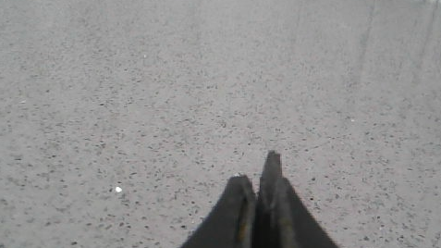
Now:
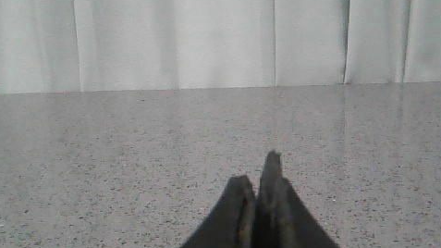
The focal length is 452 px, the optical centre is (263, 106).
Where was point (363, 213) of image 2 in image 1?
[380, 137]
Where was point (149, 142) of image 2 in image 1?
[170, 35]
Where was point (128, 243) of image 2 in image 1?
[147, 137]
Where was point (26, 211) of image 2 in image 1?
[48, 91]
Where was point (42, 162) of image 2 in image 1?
[63, 41]
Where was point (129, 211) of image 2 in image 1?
[150, 104]
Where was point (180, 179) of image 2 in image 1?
[201, 78]
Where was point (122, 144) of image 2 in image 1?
[143, 33]
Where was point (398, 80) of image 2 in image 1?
out of view
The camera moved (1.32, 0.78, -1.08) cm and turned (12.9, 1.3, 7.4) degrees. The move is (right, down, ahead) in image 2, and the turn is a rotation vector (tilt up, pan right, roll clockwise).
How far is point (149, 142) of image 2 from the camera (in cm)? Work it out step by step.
Match in image 1: (170, 35)
Lens distortion: small
Without the rotation = (170, 35) rotated by (-12.9, -1.3, -7.4) degrees = (158, 150)
Parallax in x = 158 - 149 = 9 px, too small to triangulate
Depth by eye: about 50.7 cm
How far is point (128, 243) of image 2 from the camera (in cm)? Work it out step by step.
Match in image 1: (147, 137)
Lens distortion: small
Without the rotation = (147, 137) rotated by (-12.9, -1.3, -7.4) degrees = (142, 259)
Parallax in y = 259 - 243 = 16 px
Pixels from centre = 259 - 106 = 153 px
Depth = (focal length * move down - pixels from centre * move ahead) / parallax = (452 * 0.78 - 153 * (-1.08)) / 16 = (352.56 - (-165.24)) / 16 = 517.8 / 16 = 32.4 cm
